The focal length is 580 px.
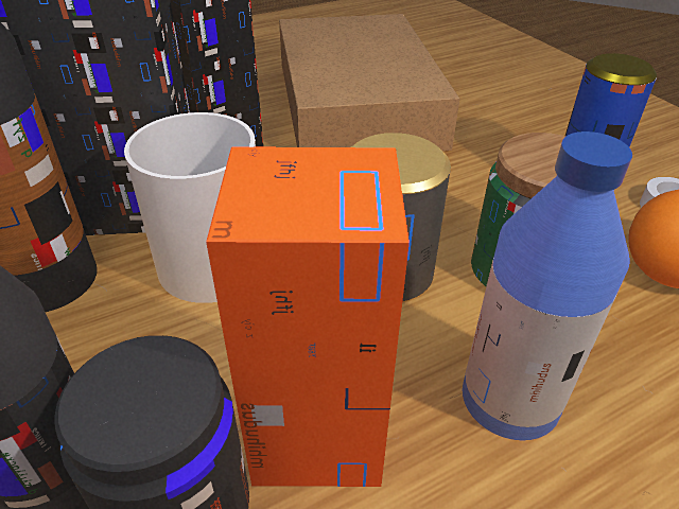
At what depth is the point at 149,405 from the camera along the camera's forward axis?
0.249 m

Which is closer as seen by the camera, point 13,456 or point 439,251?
point 13,456

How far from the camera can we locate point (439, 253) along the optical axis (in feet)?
1.610

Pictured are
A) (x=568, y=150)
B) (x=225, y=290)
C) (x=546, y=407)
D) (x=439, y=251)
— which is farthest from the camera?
(x=439, y=251)

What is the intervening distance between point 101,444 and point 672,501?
30.8 centimetres

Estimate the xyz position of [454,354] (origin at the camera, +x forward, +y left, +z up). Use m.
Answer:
(0.410, -0.081, -0.071)

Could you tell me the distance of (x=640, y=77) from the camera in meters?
0.443

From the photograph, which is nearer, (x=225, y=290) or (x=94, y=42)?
(x=225, y=290)

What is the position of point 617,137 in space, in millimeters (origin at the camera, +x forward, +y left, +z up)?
(473, -226, 95)

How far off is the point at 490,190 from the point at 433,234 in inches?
2.05

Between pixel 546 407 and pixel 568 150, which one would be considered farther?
pixel 546 407

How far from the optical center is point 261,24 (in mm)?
886

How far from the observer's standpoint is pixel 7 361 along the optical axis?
0.231 m

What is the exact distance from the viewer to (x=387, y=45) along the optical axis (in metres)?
0.675

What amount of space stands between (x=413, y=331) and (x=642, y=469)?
0.543 ft

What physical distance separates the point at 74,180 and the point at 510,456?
1.255 feet

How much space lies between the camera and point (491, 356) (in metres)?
0.330

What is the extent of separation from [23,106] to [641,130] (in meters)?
0.609

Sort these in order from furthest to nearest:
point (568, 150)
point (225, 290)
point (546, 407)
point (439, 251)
point (439, 251) > point (546, 407) > point (568, 150) > point (225, 290)

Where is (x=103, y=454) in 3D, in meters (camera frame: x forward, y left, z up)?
(0.232, 0.094, -0.080)

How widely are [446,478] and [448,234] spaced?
0.228 m

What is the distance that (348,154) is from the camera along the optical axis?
0.848 feet

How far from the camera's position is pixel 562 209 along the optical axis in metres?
0.268
